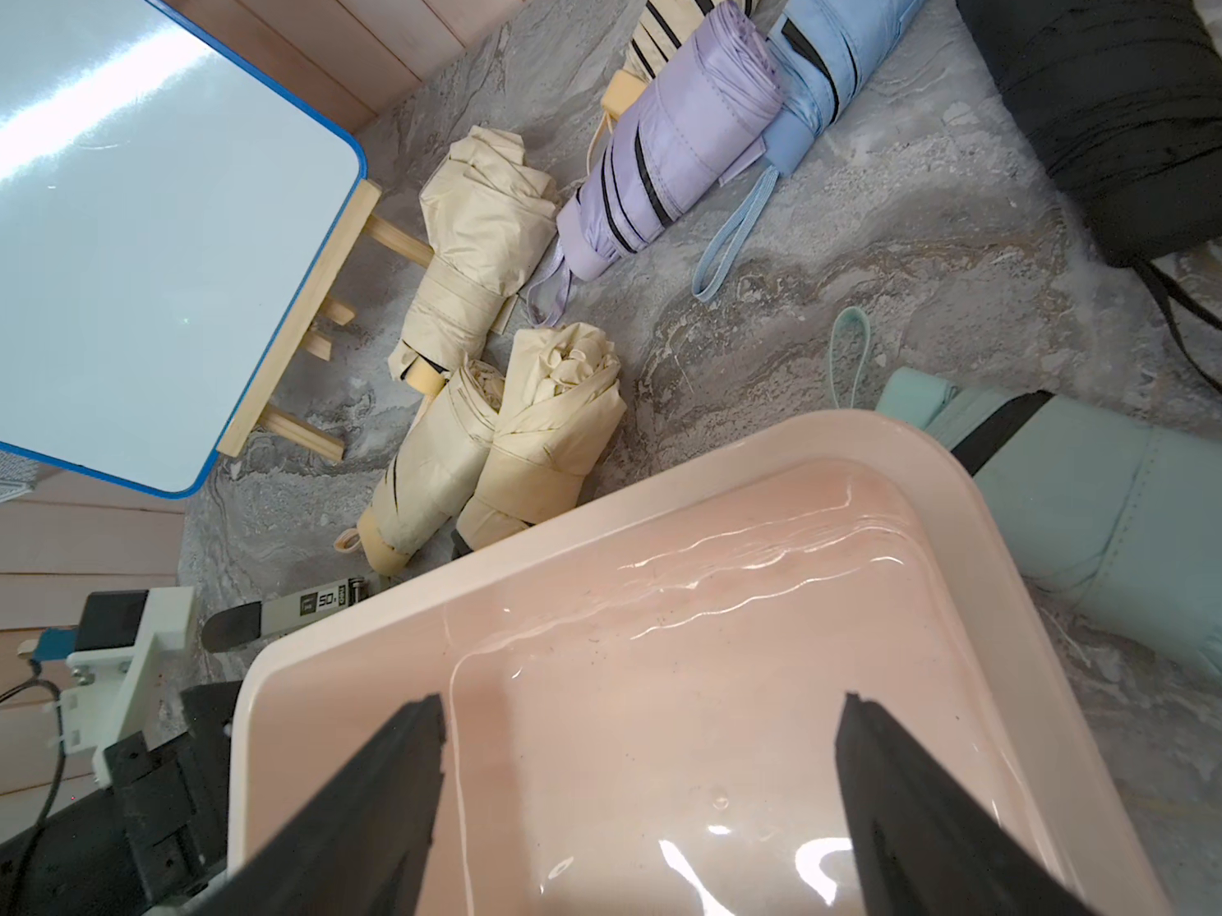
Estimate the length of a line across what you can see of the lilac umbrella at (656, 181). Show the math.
Physical span ≈ 6.1 cm
Edge pixels: (609, 141), (689, 209)
Span in the image = √((689 - 609)² + (209 - 141)²) = 105 px
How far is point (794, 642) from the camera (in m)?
0.24
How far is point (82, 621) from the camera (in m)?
0.28
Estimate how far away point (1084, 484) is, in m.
0.19
